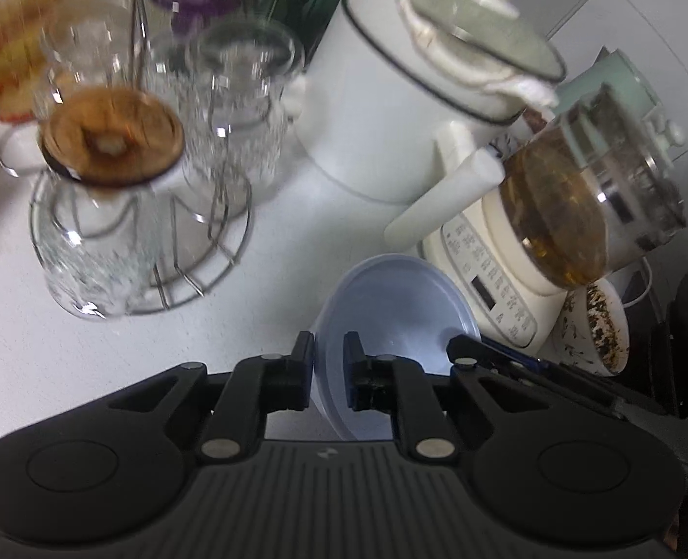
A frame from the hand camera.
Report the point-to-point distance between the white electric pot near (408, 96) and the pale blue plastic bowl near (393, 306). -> approx. 133 mm
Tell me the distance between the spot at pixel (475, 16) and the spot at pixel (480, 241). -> approx. 196 mm
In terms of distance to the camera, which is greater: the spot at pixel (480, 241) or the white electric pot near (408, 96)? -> the spot at pixel (480, 241)
